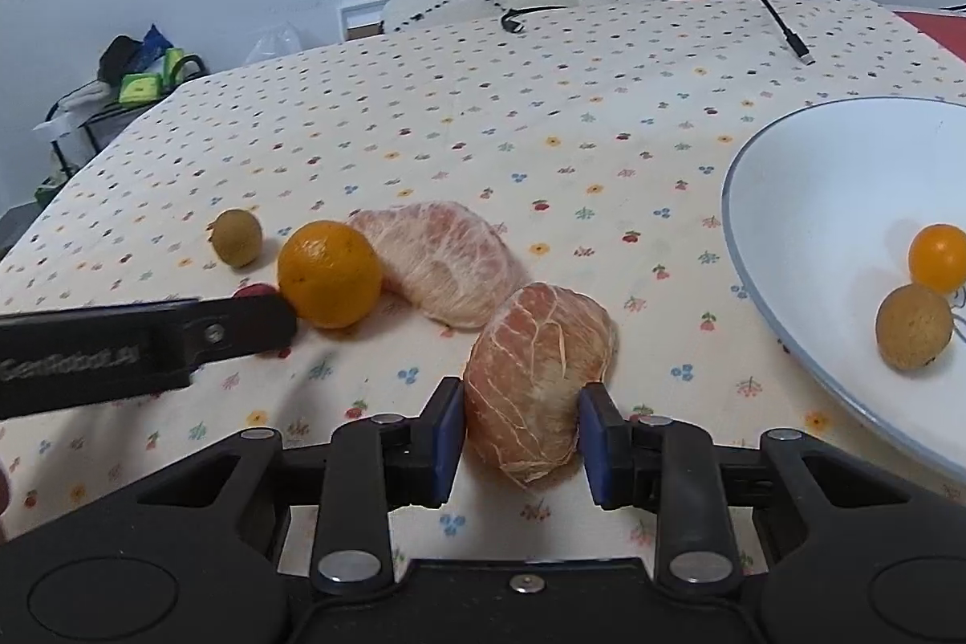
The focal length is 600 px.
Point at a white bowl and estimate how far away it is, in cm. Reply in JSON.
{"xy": [828, 197], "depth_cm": 21.8}
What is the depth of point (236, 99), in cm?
46.0
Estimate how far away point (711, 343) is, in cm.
19.0
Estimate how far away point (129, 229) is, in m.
0.305
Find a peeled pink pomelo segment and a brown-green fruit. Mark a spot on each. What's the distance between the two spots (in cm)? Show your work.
Peeled pink pomelo segment: at (551, 338), depth: about 14.3 cm
Brown-green fruit: at (912, 324), depth: about 14.9 cm
Gap in the image plane: about 10.7 cm
Depth gap = 14.9 - 14.3 = 0.6 cm
Straight-line distance = sqrt(gap in the image plane^2 + depth gap^2) = sqrt(10.7^2 + 0.6^2) = 10.7 cm
